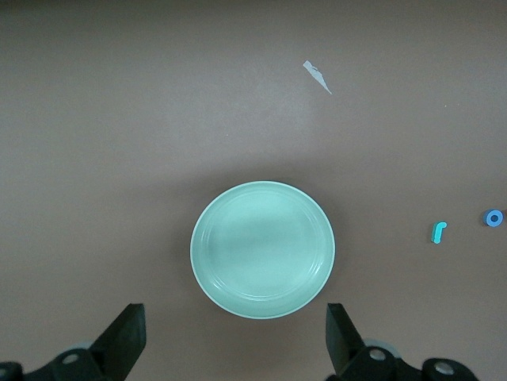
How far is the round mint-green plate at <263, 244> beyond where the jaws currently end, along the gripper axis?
275 millimeters in the pointing direction.
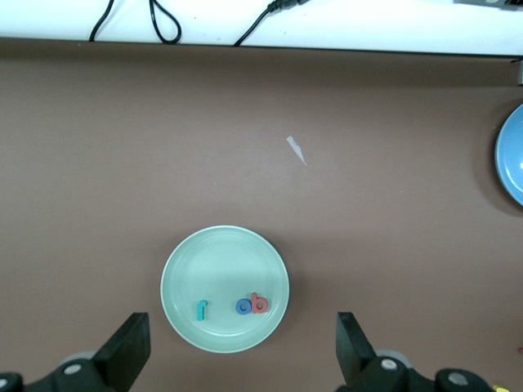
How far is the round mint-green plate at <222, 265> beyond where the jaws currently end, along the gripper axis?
339 millimeters in the pointing direction.
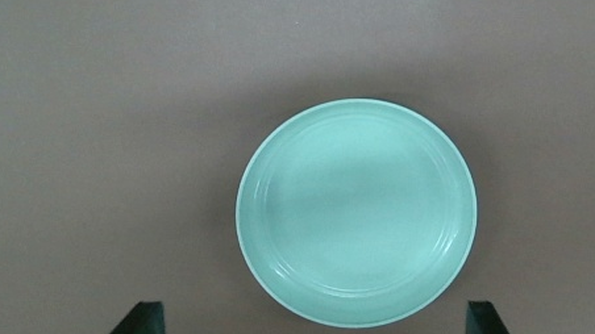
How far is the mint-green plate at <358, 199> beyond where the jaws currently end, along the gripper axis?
273 millimeters in the pointing direction.
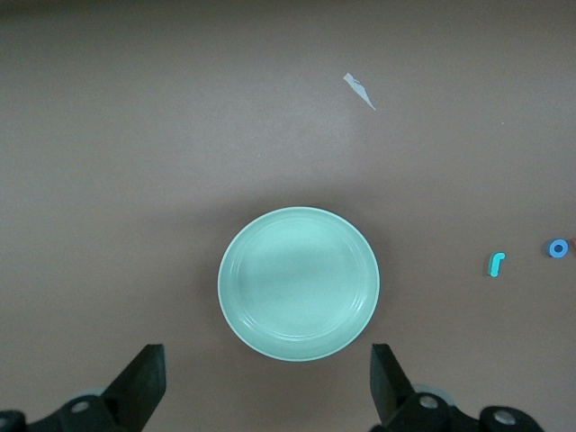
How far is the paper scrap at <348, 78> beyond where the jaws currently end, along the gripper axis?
267 millimeters in the pointing direction.
